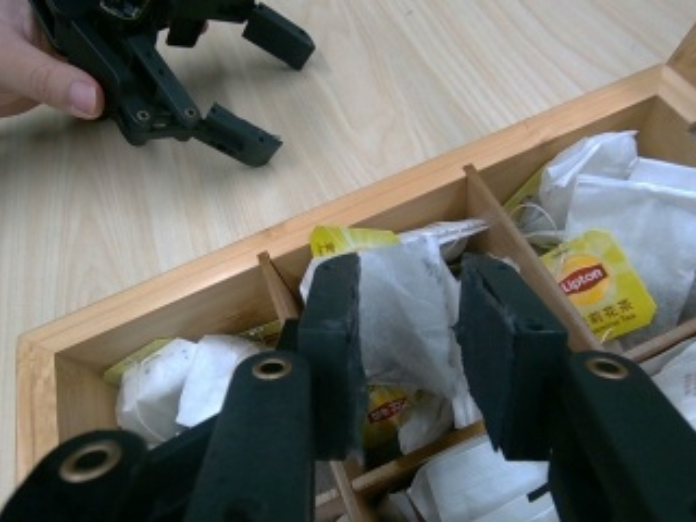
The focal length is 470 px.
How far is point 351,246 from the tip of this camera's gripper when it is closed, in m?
0.024

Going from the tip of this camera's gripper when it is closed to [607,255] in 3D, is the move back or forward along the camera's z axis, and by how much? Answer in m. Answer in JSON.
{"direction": "forward", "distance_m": 0.022}

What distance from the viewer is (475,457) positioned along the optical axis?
0.115 m

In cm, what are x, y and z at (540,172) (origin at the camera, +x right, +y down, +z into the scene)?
(6.5, -3.0, 15.7)

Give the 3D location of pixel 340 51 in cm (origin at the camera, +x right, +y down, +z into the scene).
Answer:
(-0.5, -13.7, 30.8)

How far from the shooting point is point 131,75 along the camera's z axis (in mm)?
222

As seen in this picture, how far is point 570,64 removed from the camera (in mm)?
264

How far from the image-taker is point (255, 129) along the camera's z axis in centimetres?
24.5

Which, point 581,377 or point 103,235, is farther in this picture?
point 103,235

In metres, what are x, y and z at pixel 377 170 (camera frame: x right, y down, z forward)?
(0.016, -0.048, 0.252)

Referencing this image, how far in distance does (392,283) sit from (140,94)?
7.25 inches

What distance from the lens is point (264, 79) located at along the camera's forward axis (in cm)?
30.8

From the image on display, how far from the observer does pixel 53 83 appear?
22.0 cm

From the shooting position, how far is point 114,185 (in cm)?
28.4

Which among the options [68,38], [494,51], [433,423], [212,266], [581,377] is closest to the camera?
[581,377]

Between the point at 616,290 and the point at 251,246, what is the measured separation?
11.0 cm

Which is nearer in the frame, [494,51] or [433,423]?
[433,423]

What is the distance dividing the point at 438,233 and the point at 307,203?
0.385ft

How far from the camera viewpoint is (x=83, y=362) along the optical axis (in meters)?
0.151

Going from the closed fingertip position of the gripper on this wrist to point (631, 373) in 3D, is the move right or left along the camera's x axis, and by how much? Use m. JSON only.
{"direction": "right", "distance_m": 0.026}

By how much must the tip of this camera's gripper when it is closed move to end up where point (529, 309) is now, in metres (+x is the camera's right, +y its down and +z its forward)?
(0.016, 0.002, -0.036)

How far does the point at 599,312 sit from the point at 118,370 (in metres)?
0.153

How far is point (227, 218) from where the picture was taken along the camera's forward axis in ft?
0.837

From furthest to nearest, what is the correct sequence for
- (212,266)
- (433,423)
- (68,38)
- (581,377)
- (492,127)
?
(492,127), (68,38), (212,266), (433,423), (581,377)

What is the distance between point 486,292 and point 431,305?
23 millimetres

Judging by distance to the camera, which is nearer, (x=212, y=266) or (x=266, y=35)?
(x=212, y=266)

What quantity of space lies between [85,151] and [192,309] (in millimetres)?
210
